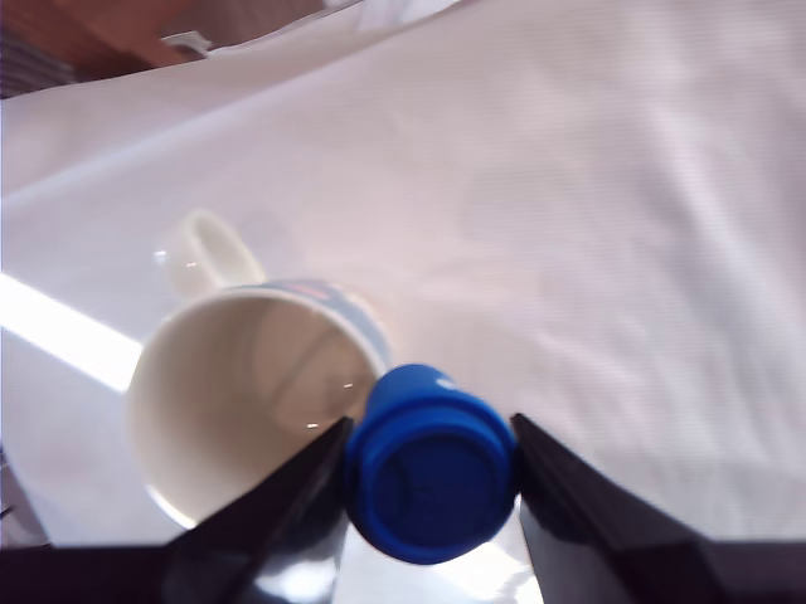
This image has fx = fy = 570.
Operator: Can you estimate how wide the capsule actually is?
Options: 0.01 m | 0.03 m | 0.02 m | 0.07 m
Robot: 0.03 m
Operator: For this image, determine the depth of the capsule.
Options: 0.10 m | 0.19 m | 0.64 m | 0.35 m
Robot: 0.10 m
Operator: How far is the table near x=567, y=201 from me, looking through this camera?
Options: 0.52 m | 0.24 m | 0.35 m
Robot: 0.24 m
